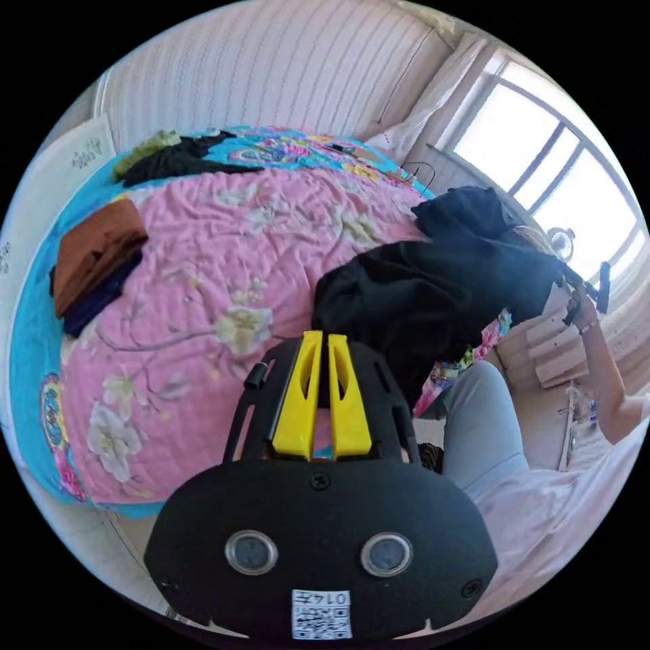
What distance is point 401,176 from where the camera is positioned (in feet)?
3.365

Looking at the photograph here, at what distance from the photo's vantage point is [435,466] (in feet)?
1.170

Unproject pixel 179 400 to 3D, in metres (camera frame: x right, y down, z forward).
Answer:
(-0.233, 0.108, 0.237)

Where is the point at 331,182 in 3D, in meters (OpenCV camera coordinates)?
(0.018, -0.604, 0.635)

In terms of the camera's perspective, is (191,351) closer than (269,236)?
Yes

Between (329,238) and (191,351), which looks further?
(329,238)

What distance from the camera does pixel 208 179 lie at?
0.479m

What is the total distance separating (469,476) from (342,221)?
2.511ft

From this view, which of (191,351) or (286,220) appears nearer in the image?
(191,351)

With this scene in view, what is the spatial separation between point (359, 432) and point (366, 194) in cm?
89.0

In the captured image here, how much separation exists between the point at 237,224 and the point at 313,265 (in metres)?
0.235

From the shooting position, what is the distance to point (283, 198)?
51.1 cm

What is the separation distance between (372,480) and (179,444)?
1.055ft

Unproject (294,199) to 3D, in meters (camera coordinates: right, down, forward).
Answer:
(-0.106, -0.435, 0.535)

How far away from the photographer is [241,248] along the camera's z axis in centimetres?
39.1

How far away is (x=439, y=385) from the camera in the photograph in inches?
16.33

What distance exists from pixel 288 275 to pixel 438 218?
658 mm

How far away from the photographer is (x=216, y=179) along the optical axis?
0.489 meters

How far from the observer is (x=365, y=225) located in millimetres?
577

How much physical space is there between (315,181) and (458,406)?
0.919 m

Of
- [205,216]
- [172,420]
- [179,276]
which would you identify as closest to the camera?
[172,420]

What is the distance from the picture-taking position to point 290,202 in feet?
1.706

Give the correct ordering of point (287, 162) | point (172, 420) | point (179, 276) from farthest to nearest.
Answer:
1. point (287, 162)
2. point (179, 276)
3. point (172, 420)
